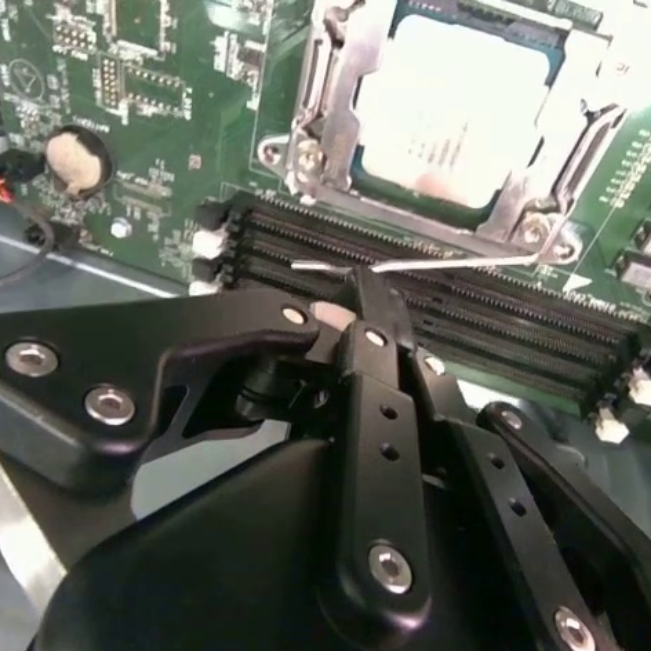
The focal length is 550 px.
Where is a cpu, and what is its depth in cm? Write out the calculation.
Pixel: (447, 112)
Endpoints: (363, 86), (533, 136)
Size in pixels = √((533 - 363)² + (136 - 86)²) = 177 px
Physical size ≈ 4.7 cm
Distance = focal length × physical size / size in pixels = 550 × 4.7 / 177 = 14.6 cm
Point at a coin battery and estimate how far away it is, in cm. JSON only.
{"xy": [79, 159], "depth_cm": 18.3}
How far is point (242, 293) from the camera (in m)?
0.108
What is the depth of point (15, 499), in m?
0.064
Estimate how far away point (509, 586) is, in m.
0.070
